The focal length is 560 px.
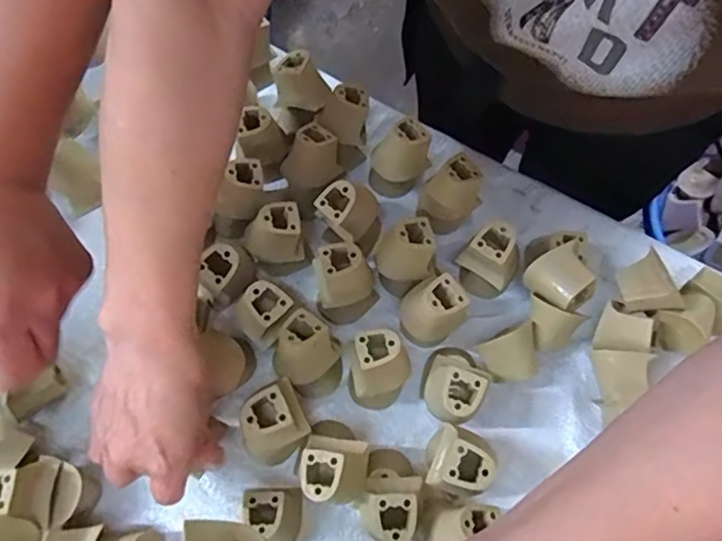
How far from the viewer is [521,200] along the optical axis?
0.506 metres

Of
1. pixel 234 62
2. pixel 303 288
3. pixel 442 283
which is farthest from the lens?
pixel 303 288

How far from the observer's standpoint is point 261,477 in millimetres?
435

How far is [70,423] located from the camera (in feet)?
1.465

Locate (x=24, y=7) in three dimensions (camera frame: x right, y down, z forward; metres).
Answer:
(-0.180, -0.141, 0.307)

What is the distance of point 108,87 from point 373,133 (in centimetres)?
29.9

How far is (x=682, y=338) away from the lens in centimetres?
43.2

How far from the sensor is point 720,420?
0.767 ft

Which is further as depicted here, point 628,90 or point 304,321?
point 304,321

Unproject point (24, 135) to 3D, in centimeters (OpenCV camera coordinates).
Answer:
(-19.7, -7.9, 33.6)

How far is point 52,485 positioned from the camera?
15.62 inches

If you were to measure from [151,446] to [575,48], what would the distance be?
0.325m

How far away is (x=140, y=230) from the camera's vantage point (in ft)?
0.958

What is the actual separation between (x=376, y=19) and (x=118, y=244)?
131.0 centimetres

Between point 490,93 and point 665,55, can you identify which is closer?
point 665,55

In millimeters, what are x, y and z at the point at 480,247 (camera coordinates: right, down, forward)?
(90, -17, 423)

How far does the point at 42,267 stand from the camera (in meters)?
0.327

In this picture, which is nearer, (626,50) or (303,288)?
(626,50)

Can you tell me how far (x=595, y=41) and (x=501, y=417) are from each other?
28.2 centimetres

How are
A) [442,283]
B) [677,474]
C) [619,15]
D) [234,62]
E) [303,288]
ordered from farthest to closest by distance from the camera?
[303,288]
[442,283]
[234,62]
[619,15]
[677,474]

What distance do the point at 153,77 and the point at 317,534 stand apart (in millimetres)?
328

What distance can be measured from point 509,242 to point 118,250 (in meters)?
0.267

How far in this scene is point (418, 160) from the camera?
46.9 cm
